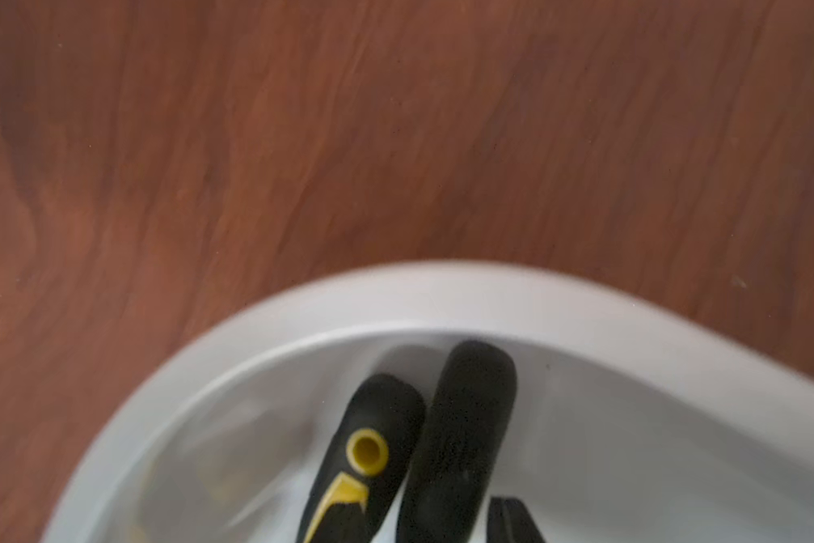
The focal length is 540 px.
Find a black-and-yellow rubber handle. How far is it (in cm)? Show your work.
Location: (474, 434)
Edge pixels: (402, 502), (474, 525)
Span in pixels = sqrt((474 - 402)^2 + (525 - 502)^2) = 76 px
Real span ≈ 1.3 cm
Distance from the camera = focal length * real span / span in pixels = 540 * 1.3 / 76 = 9.2 cm
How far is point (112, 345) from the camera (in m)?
0.127
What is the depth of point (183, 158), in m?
0.123
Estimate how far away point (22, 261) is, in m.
0.131
